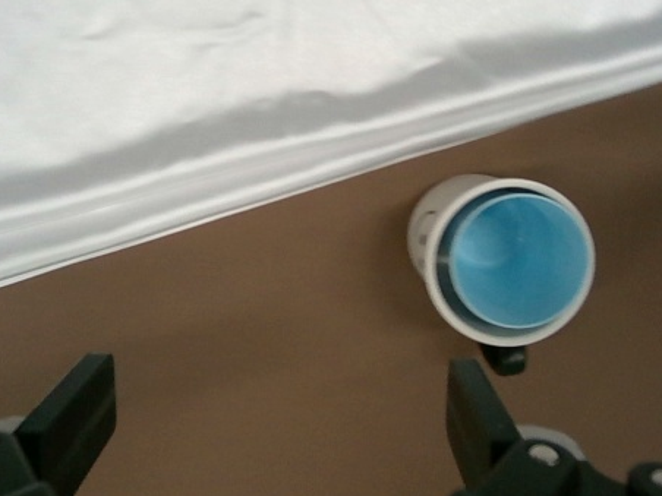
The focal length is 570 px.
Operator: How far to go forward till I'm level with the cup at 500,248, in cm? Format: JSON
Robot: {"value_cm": 22.1}
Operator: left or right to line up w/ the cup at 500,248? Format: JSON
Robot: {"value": "right"}
